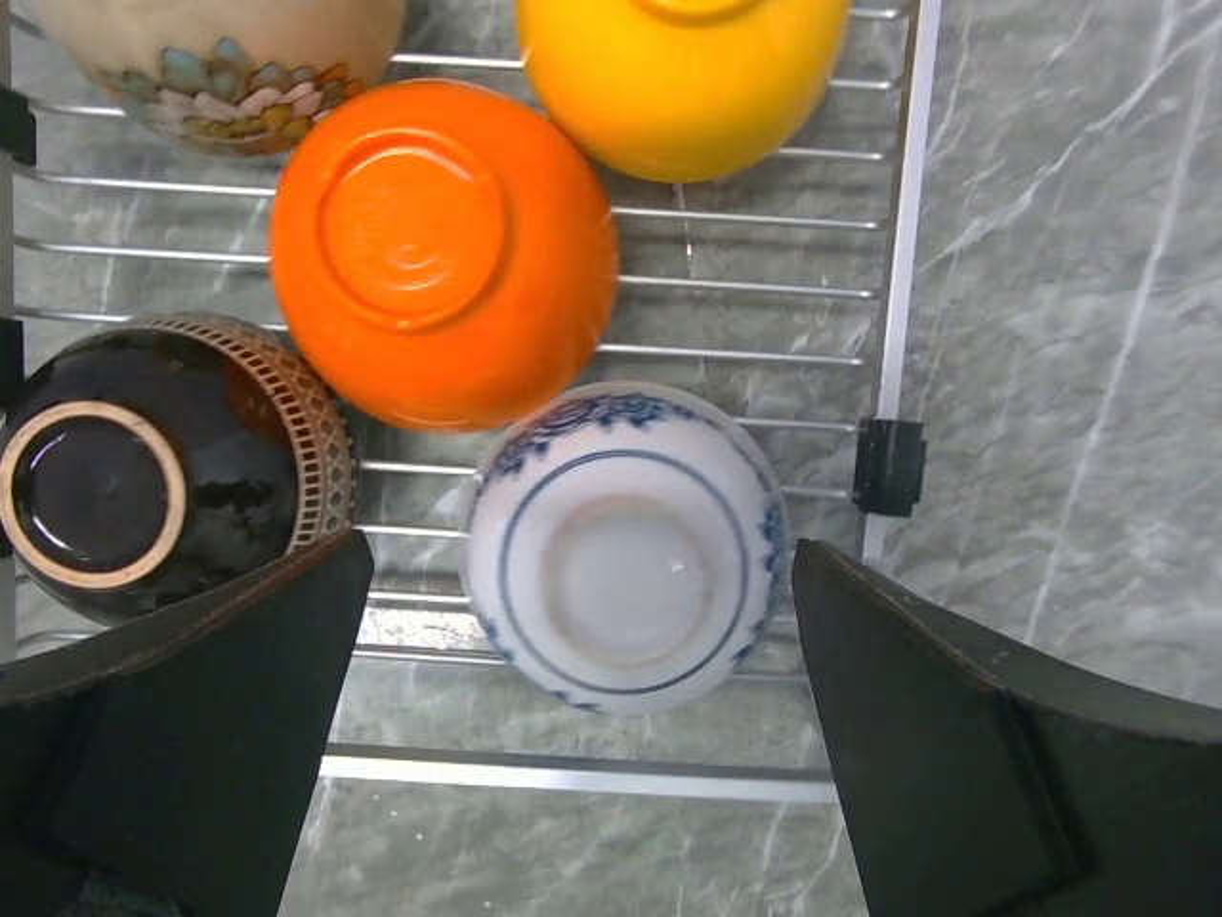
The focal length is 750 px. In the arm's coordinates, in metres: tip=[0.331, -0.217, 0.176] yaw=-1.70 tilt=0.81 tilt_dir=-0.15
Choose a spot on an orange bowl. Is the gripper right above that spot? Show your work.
Orange bowl: at (447, 243)
Spot straight below the gripper: (584, 506)
Gap right in the image ≈ -0.038 m
Gap up in the image ≈ 0.073 m
Image right, in the arm's axes = (cos(yaw), sin(yaw)) = (cos(-1.70), sin(-1.70)) = (-0.129, -0.992)
Image up, in the arm's axes = (-sin(yaw), cos(yaw)) = (0.992, -0.129)
Move = gap right · image right + gap up · image up = -0.038 · (-0.129, -0.992) + 0.073 · (0.992, -0.129) = (0.077, 0.028) m
Goal = tip + move = (0.331, -0.217) + (0.077, 0.028) = (0.408, -0.189) m
Length of the move = √(0.077² + 0.028²) = 0.082 m
Lined up (within 0.02 m)? 0.082 ≥ 0.02, so no
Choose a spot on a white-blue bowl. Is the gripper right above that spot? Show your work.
White-blue bowl: at (625, 568)
Spot straight below the gripper: (584, 506)
Gap right in the image ≈ 0.012 m
Gap up in the image ≈ -0.017 m
Image right, in the arm's axes = (cos(yaw), sin(yaw)) = (cos(-1.70), sin(-1.70)) = (-0.129, -0.992)
Image up, in the arm's axes = (-sin(yaw), cos(yaw)) = (0.992, -0.129)
Move = gap right · image right + gap up · image up = 0.012 · (-0.129, -0.992) + (-0.017) · (0.992, -0.129) = (-0.018, -0.010) m
Goal = tip + move = (0.331, -0.217) + (-0.018, -0.010) = (0.313, -0.227) m
Length of the move = √((-0.018)² + (-0.010)²) = 0.021 m
Lined up (within 0.02 m)? 0.021 ≥ 0.02, so no
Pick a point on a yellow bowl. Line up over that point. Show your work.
Yellow bowl: at (676, 90)
Spot straight below the gripper: (584, 506)
Gap right in the image ≈ 0.025 m
Gap up in the image ≈ 0.120 m
Image right, in the arm's axes = (cos(yaw), sin(yaw)) = (cos(-1.70), sin(-1.70)) = (-0.129, -0.992)
Image up, in the arm's axes = (-sin(yaw), cos(yaw)) = (0.992, -0.129)
Move = gap right · image right + gap up · image up = 0.025 · (-0.129, -0.992) + 0.120 · (0.992, -0.129) = (0.116, -0.040) m
Goal = tip + move = (0.331, -0.217) + (0.116, -0.040) = (0.447, -0.257) m
Length of the move = √(0.116² + (-0.040)²) = 0.123 m
Lined up before the move (within 0.02 m)? 0.123 ≥ 0.02, so no
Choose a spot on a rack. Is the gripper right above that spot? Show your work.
Rack: at (821, 214)
Spot straight below the gripper: (584, 506)
Gap right in the image ≈ 0.093 m
Gap up in the image ≈ 0.108 m
Image right, in the arm's axes = (cos(yaw), sin(yaw)) = (cos(-1.70), sin(-1.70)) = (-0.129, -0.992)
Image up, in the arm's axes = (-sin(yaw), cos(yaw)) = (0.992, -0.129)
Move = gap right · image right + gap up · image up = 0.093 · (-0.129, -0.992) + 0.108 · (0.992, -0.129) = (0.095, -0.106) m
Goal = tip + move = (0.331, -0.217) + (0.095, -0.106) = (0.426, -0.323) m
Length of the move = √(0.095² + (-0.106)²) = 0.142 m
Lined up (within 0.02 m)? 0.142 ≥ 0.02, so no
